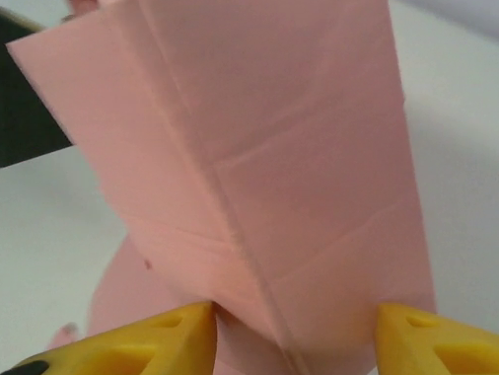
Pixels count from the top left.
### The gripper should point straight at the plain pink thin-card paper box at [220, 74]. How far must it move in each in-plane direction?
Left: 1.3 centimeters and up: 5.9 centimeters.

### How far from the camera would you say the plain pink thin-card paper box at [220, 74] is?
6.4 centimeters.

